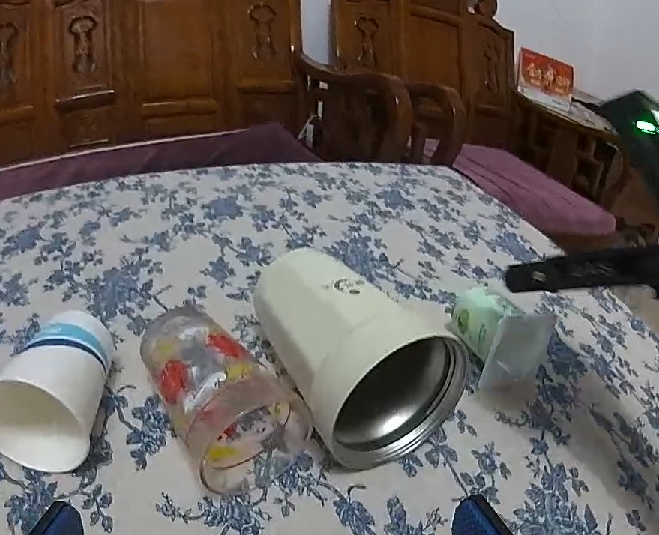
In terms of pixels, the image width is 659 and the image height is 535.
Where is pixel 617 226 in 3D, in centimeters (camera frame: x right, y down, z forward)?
(92.0, -18.2, 127.2)

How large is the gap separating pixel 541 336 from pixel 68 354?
1.084 feet

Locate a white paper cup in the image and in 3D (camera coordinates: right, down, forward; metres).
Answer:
(45,400), at (-0.143, 0.062, 0.194)

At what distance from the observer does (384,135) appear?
84.8cm

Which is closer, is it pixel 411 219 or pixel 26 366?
pixel 26 366

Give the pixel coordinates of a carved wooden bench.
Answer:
(150, 51)

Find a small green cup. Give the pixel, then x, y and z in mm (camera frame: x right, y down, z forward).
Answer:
(495, 336), at (124, 46, 324)

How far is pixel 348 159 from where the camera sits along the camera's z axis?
1.00m

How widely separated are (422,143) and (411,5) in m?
0.69

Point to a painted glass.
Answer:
(221, 400)

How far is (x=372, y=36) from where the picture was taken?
1.33 meters

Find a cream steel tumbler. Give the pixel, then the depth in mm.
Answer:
(359, 357), 215 mm

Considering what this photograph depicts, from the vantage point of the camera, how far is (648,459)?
0.28 meters

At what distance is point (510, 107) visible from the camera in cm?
154.9

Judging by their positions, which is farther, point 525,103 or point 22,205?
point 525,103

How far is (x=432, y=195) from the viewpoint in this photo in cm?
66.6

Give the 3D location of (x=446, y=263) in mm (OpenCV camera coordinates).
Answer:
(126, -8, 487)

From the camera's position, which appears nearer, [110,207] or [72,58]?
[110,207]

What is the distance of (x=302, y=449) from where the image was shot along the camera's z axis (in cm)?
25.5

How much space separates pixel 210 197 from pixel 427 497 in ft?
1.44

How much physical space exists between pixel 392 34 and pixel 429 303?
4.018 feet

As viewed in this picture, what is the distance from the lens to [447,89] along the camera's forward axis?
2.841 ft
